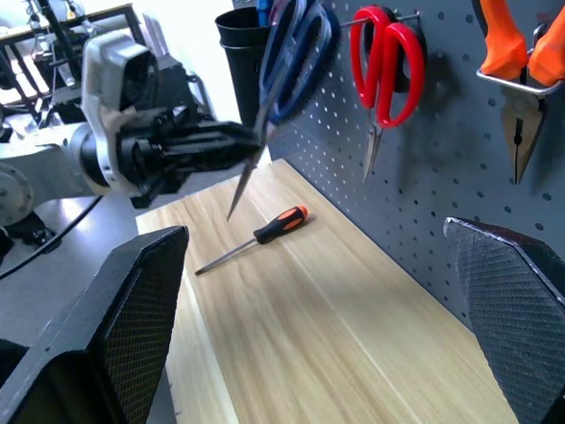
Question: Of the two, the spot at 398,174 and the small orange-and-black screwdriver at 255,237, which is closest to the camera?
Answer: The spot at 398,174 is nearer the lens.

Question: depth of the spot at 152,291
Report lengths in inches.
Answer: It's 3.0 in away.

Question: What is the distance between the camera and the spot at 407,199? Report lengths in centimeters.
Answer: Somewhere near 37.8 cm.

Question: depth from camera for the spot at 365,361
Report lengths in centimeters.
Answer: Close to 36.5 cm.

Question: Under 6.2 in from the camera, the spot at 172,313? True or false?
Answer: true

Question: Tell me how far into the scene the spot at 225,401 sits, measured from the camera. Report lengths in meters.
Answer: Roughly 0.362 m from the viewpoint.

